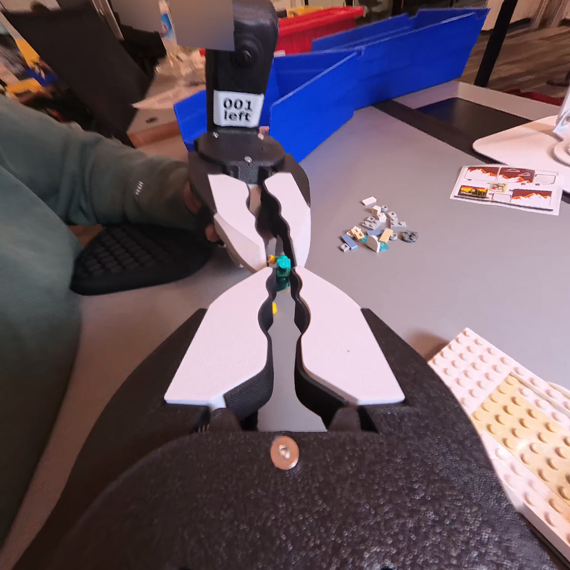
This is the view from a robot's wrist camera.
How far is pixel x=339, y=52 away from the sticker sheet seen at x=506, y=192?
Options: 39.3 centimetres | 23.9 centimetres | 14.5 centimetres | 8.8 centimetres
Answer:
39.3 centimetres
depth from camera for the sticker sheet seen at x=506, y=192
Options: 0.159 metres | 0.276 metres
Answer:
0.276 metres
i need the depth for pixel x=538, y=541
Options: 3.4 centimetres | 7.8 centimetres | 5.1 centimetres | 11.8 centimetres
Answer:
11.8 centimetres
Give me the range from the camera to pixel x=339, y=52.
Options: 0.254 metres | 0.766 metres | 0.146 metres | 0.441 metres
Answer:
0.441 metres
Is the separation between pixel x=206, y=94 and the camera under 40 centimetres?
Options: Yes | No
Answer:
Yes
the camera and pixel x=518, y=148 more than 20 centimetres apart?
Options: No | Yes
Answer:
Yes
